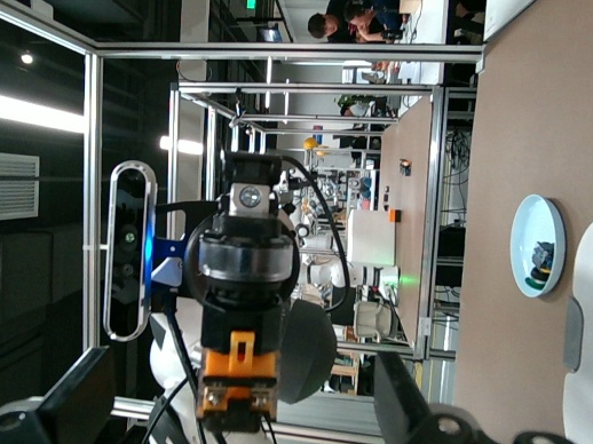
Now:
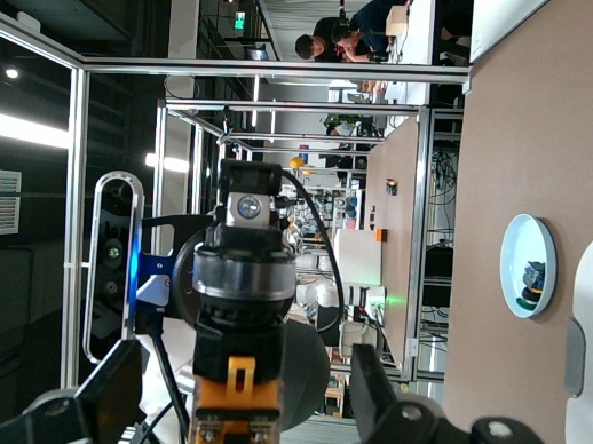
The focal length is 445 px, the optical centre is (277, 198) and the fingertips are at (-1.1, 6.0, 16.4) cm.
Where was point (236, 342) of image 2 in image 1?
[237, 318]
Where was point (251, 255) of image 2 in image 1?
[250, 241]
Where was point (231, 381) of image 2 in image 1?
[234, 353]
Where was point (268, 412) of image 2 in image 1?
[266, 380]
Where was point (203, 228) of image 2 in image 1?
[211, 214]
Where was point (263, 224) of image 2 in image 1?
[263, 213]
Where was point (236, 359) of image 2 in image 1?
[237, 334]
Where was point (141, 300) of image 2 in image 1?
[156, 281]
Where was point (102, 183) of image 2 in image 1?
[117, 172]
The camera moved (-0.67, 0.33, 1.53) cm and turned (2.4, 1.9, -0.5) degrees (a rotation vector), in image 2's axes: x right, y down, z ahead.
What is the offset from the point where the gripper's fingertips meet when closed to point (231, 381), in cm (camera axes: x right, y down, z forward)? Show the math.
In image 1: (234, 353)
Lens distortion: small
With the camera's turn undone = (234, 353) rotated by (-2.4, -1.9, 0.5) degrees = (217, 374)
Shift in x = 217 - 231 = -14 px
Pixels from centre = 217 - 277 = -60 px
Depth = (focal length × move right - pixels from centre × move ahead) / shift = (445 × (-0.67) - (-60) × 1.53) / (-14) = (-298.15 - (-91.8)) / (-14) = -206.35 / (-14) = 14.7 cm
Right of the camera = (x - centre x) × depth / focal length = (231 - 277) × 14.7 / 445 = -1.5 cm
Down from the camera = (y - centre y) × depth / focal length = (381 - 198) × 14.7 / 445 = 6.0 cm
Offset = (right, down, depth) - fingertips = (-1.5, 6.0, 14.7) - (-1.1, 6.0, 16.4) = (-0.4, 0.0, -1.7) cm
Is that point where the fingertips would close? yes
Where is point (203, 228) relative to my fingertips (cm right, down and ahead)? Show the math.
In image 1: (211, 214)
Lens distortion: small
With the camera's turn undone = (211, 214) rotated by (-2.4, -1.9, 0.5) degrees = (195, 232)
Shift in x = 195 - 203 = -8 px, too small to triangulate
Estimated depth ≈ 29.8 cm
Right of the camera = (x - centre x) × depth / focal length = (203 - 277) × 29.8 / 445 = -5.0 cm
Down from the camera = (y - centre y) × depth / focal length = (228 - 198) × 29.8 / 445 = 2.0 cm
Offset = (right, down, depth) - fingertips = (-5.0, 2.0, 29.8) - (-1.1, 6.0, 16.4) = (-3.9, -4.0, 13.4) cm
Is that point where the fingertips would close? no
